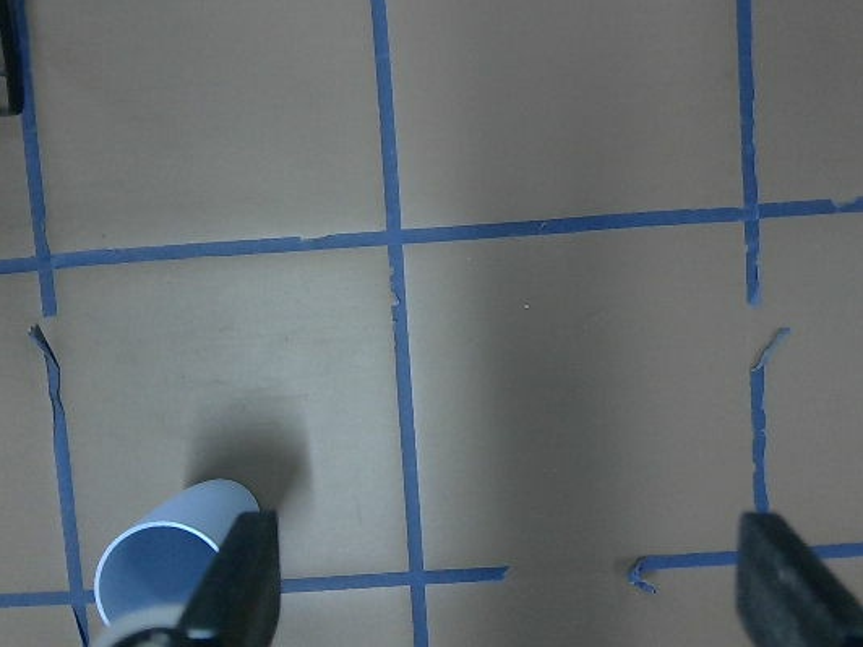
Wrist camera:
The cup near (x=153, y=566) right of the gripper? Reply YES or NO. NO
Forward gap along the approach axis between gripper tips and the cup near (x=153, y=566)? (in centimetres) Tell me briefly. About 29.6 centimetres, forward only.
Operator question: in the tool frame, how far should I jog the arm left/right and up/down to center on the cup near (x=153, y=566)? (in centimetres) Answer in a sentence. It's 19.6 centimetres left and 16.8 centimetres down in the gripper's frame.
